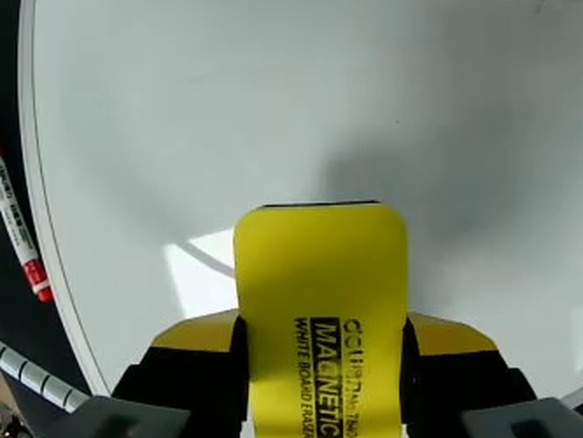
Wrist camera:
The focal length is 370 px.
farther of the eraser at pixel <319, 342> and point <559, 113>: Point <559, 113>
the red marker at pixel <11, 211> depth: 20.6 cm
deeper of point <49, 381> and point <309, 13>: Point <49, 381>
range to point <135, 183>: 19.3 cm
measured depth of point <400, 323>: 9.6 cm
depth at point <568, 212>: 16.8 cm
